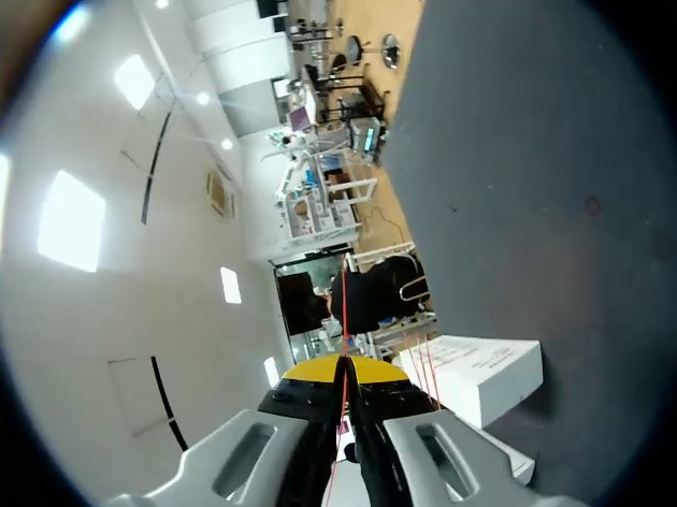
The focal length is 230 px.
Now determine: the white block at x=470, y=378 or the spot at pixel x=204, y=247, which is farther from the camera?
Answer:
The spot at pixel x=204, y=247.
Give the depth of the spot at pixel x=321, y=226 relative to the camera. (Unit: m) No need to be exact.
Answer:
4.8 m.
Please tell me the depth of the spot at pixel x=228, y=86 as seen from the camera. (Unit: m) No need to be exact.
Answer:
3.5 m.
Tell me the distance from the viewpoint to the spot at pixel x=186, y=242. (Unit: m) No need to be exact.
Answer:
2.4 m.
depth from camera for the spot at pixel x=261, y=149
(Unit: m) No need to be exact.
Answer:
5.0 m.
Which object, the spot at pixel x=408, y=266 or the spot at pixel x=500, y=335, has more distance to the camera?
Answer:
The spot at pixel x=408, y=266.
